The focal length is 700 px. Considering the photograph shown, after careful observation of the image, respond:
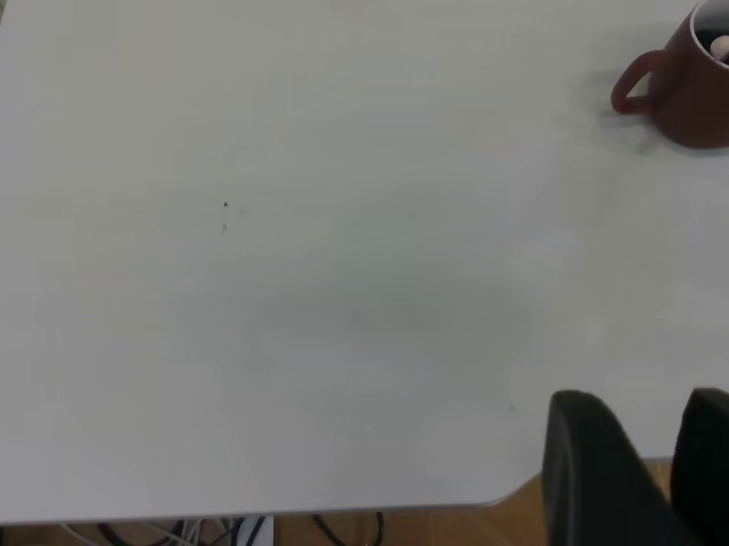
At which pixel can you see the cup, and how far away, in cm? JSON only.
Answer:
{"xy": [689, 91], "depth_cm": 51.4}

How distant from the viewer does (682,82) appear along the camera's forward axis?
1.692 ft

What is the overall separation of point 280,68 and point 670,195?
33.7 centimetres

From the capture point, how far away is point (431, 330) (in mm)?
497

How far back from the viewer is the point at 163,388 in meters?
0.487

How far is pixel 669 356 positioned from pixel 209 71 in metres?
0.438

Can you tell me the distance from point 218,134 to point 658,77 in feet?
1.158

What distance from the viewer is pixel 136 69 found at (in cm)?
61.6

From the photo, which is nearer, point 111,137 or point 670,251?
point 670,251

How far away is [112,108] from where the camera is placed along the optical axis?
59.7 centimetres

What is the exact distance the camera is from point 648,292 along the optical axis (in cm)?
50.3

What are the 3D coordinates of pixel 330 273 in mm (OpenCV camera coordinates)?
(-31, -6, 520)

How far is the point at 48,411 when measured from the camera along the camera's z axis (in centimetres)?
48.3

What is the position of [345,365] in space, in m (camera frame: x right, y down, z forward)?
(-0.019, 0.059, 0.488)

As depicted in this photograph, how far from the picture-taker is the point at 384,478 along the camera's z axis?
0.454m

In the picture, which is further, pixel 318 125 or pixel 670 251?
pixel 318 125

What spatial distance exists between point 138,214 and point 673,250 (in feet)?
1.336
